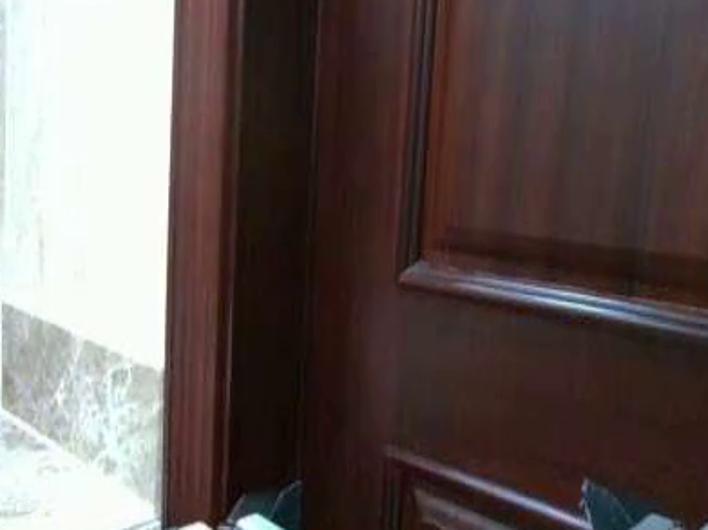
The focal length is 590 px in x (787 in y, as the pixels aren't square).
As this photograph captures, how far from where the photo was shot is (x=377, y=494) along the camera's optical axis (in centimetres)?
59.9

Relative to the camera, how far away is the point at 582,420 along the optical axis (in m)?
0.47

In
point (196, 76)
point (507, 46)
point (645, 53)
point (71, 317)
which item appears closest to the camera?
point (645, 53)

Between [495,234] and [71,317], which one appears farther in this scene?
[71,317]

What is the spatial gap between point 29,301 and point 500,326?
2.064ft

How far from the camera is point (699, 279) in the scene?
0.41m

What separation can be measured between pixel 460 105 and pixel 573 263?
0.15m

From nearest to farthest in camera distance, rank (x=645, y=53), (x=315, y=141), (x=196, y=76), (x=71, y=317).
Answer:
(x=645, y=53) < (x=196, y=76) < (x=315, y=141) < (x=71, y=317)

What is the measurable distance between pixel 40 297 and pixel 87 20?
270 millimetres

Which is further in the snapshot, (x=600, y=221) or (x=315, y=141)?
(x=315, y=141)

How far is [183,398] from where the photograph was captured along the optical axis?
1.965ft

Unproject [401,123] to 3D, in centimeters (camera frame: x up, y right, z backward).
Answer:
(10.3, 4.8, -57.8)

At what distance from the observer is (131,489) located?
0.66 meters

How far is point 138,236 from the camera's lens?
679 mm

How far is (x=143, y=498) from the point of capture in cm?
64.4

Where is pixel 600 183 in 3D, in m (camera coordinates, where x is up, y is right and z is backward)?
(0.050, 0.200, -0.461)

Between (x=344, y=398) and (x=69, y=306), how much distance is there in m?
0.37

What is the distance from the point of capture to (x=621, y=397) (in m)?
0.45

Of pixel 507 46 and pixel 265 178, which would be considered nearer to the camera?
pixel 507 46

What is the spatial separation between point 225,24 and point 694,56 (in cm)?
39.8

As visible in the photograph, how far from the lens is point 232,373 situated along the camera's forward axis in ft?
1.93

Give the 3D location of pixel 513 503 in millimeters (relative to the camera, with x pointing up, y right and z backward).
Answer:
(-159, 142, -503)

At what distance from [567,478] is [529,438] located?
4.0 cm
